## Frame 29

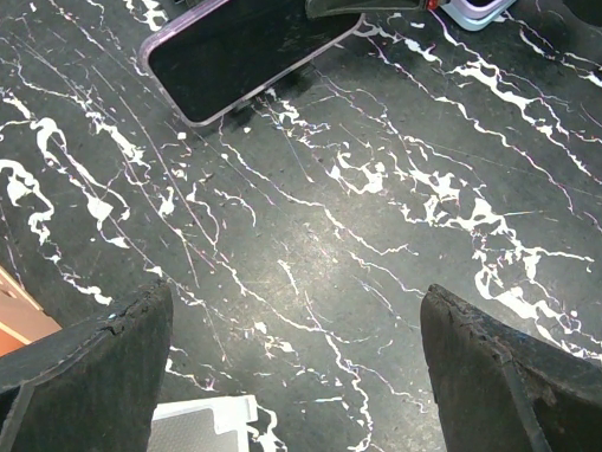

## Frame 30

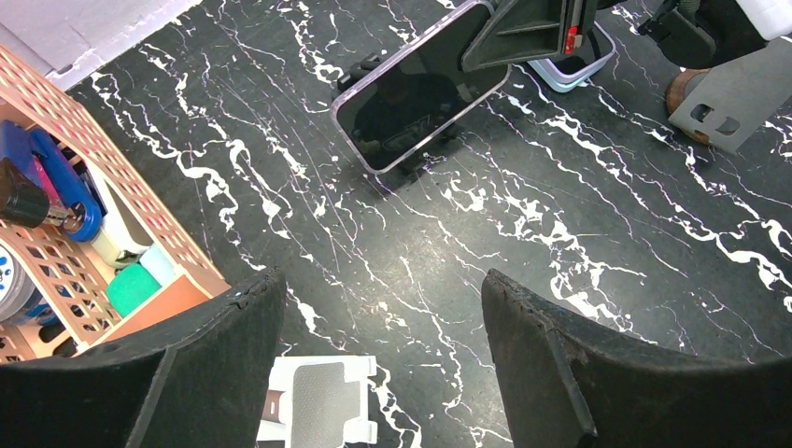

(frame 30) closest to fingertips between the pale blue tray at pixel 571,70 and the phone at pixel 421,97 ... phone
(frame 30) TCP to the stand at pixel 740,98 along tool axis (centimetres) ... 25.5
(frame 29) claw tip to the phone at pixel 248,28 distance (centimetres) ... 23.7
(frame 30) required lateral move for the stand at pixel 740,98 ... right
